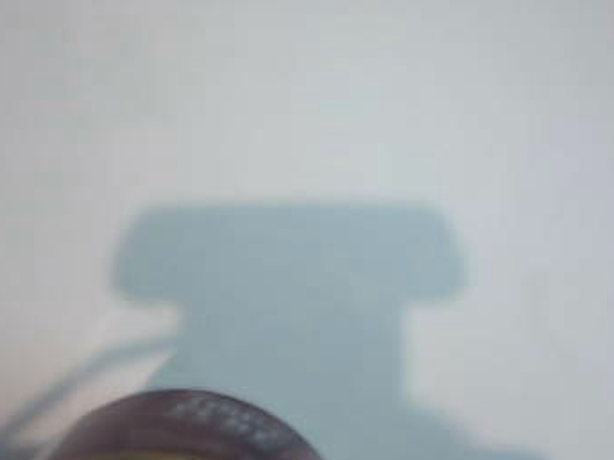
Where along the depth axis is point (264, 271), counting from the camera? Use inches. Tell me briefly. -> The camera sees point (264, 271) at a depth of 8.1 inches.
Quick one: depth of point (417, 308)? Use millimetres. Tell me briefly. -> Point (417, 308) lies at roughly 204 millimetres from the camera.
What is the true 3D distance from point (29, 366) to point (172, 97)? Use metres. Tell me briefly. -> Going straight from point (29, 366) to point (172, 97) covers 0.079 metres.
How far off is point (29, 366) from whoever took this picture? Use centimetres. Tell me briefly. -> Point (29, 366) is at a depth of 19.6 centimetres.
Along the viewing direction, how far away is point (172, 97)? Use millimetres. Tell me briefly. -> Point (172, 97) has a depth from the camera of 215 millimetres.
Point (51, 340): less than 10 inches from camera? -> yes
